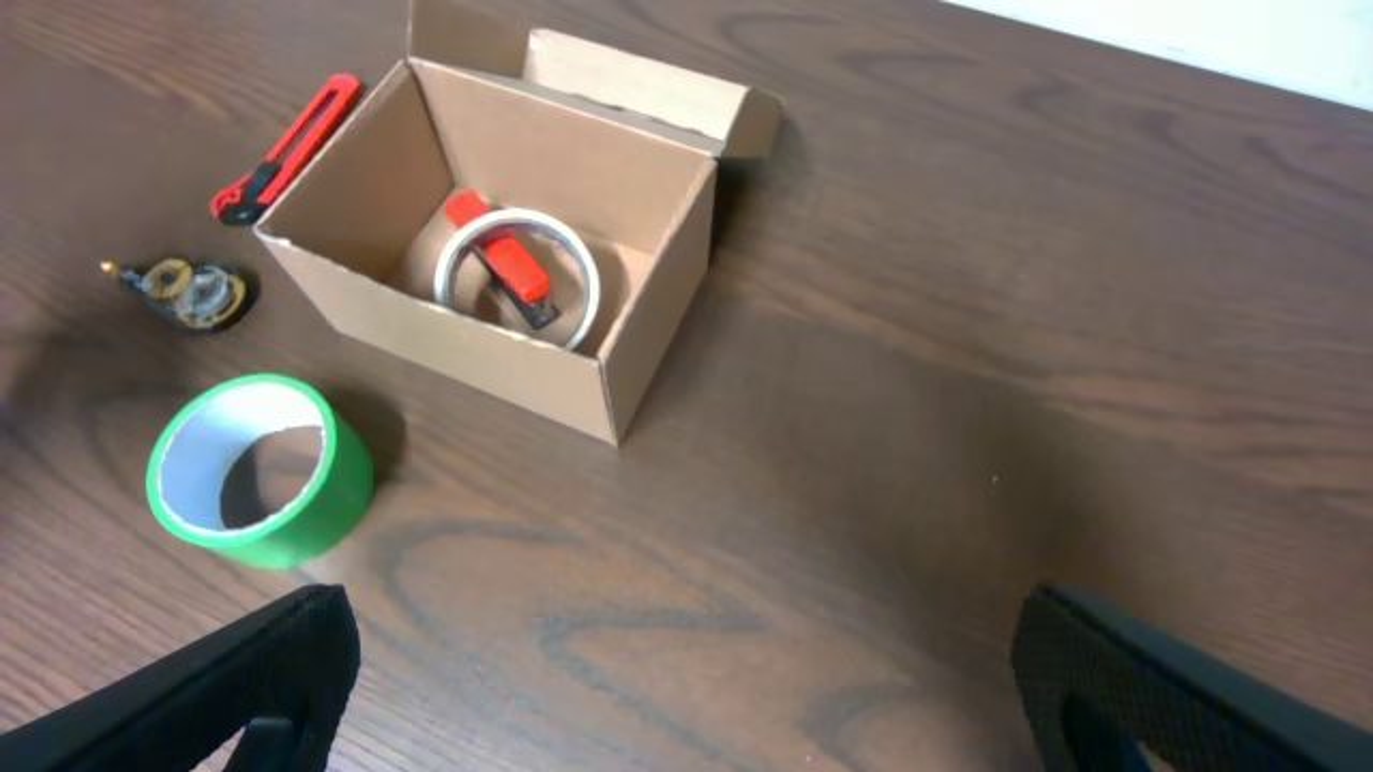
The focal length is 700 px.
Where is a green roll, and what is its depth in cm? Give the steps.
Location: (260, 406)
Opposite edges: (186, 405), (329, 547)
Apparent size = sqrt((329 - 186)**2 + (547 - 405)**2) = 202 px
Actual size ~ 10.0 cm
Depth = focal length * actual size / apparent size = 700 * 10.0 / 202 = 34.7 cm
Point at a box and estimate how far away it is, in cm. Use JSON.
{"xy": [522, 114], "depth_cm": 39.3}
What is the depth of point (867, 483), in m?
0.386
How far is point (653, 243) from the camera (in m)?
0.442
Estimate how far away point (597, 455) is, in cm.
39.1
